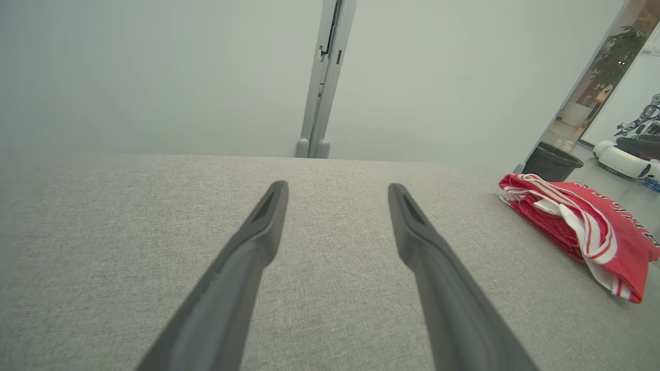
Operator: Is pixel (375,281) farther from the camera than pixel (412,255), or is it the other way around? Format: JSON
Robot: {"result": "pixel (375,281)"}
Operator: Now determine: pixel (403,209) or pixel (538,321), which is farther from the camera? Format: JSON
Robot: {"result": "pixel (538,321)"}
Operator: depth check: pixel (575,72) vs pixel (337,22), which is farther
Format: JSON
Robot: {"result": "pixel (575,72)"}
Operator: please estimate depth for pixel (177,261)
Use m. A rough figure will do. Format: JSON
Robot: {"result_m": 0.19}
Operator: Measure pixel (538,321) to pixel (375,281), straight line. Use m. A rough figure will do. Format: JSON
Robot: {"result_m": 0.16}
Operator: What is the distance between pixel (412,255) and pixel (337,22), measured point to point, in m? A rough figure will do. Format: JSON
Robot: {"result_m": 0.69}
